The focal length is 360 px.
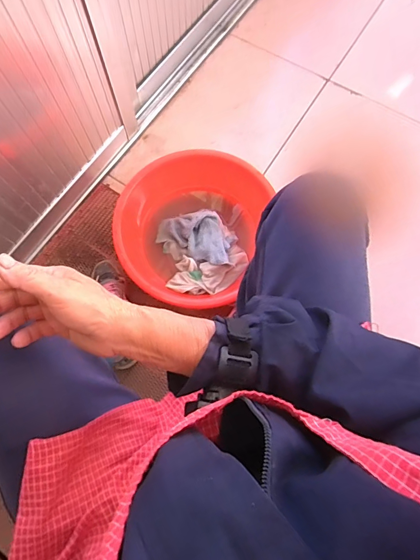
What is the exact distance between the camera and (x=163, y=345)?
12.64 inches

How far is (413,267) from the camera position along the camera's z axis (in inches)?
34.86

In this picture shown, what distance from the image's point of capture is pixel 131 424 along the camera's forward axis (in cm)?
42.6

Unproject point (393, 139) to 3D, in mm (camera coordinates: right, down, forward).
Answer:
(489, -381, 942)

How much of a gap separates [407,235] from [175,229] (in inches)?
22.57

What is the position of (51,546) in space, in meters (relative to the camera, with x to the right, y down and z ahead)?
(-0.145, 0.238, 0.356)

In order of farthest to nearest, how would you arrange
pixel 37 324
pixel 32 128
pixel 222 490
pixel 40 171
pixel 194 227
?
pixel 194 227 → pixel 40 171 → pixel 32 128 → pixel 37 324 → pixel 222 490

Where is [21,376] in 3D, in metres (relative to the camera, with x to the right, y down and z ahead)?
(-0.190, 0.094, 0.372)

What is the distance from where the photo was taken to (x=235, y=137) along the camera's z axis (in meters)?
0.974

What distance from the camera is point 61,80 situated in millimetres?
619

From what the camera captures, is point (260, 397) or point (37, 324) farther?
point (37, 324)

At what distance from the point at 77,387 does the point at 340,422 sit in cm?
27.2

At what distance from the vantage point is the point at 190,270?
83.5 centimetres

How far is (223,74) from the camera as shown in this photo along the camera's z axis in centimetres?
98.4

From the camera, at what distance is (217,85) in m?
0.973

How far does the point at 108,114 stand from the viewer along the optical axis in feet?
2.609

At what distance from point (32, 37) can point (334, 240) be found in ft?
1.802

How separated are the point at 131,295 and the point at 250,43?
0.820m

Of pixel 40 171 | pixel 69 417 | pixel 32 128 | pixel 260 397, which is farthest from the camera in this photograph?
pixel 40 171

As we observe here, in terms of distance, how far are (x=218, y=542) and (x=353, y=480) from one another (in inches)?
3.25

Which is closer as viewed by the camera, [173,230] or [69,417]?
[69,417]

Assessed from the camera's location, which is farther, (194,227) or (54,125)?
(194,227)

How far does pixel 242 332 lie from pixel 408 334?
2.258 ft
